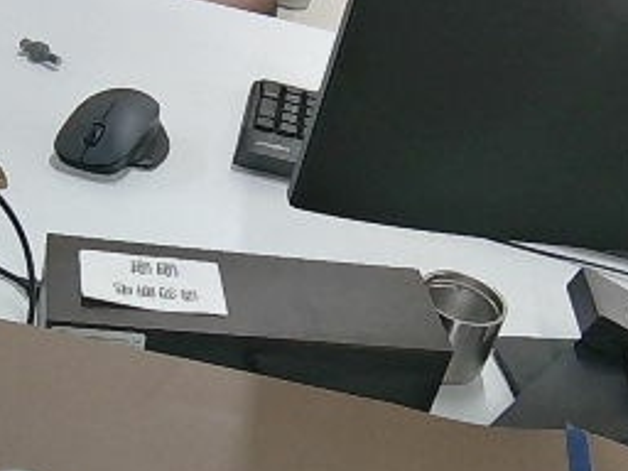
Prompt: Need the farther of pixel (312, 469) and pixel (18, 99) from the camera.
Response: Looks like pixel (18, 99).

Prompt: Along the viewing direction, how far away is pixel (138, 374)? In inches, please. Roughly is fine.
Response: Roughly 20 inches.

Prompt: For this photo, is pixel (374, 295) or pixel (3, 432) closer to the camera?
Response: Pixel (3, 432) is in front.

